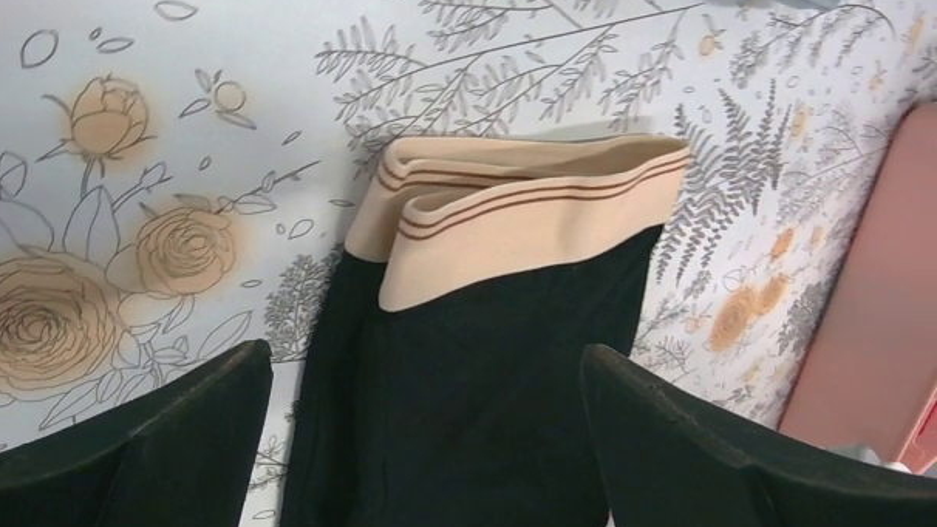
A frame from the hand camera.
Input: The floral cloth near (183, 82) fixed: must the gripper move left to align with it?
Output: yes
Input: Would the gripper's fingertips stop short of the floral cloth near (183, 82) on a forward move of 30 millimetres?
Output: yes
